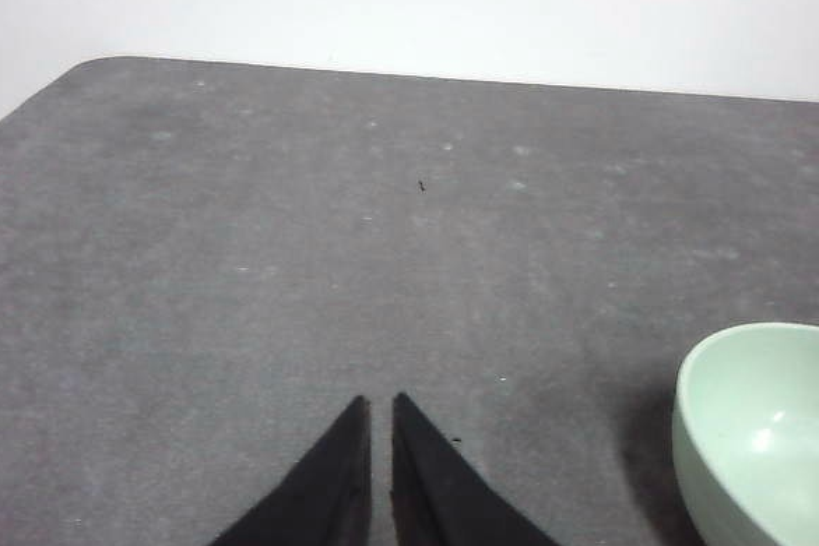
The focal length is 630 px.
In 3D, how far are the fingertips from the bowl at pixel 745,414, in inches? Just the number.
8
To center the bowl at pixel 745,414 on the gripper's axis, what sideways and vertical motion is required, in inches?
6 to the right / 3 down
